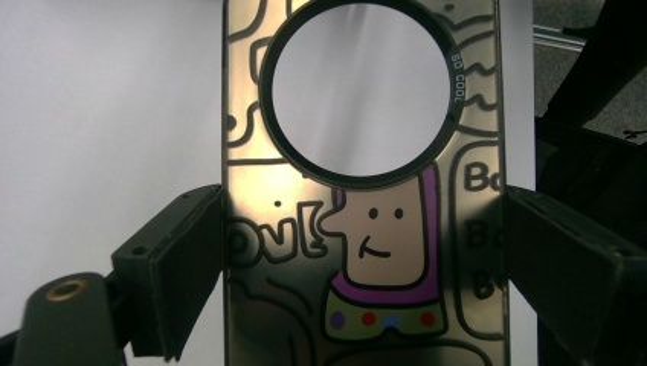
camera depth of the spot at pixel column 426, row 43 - 8.7 centimeters.
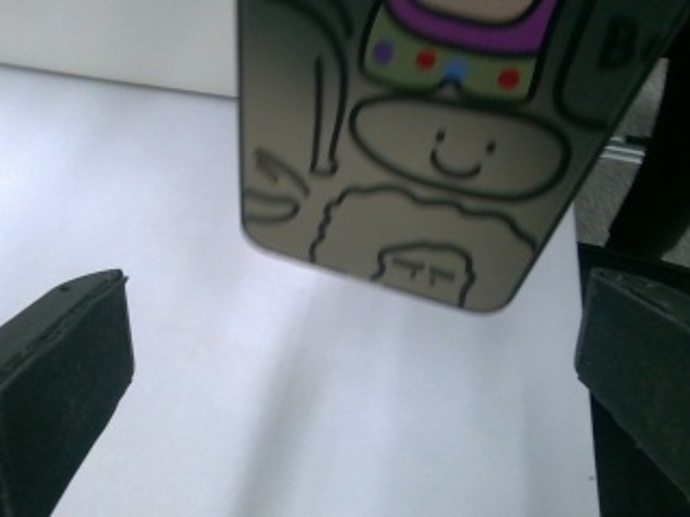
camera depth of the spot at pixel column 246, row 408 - 18.0 centimeters.
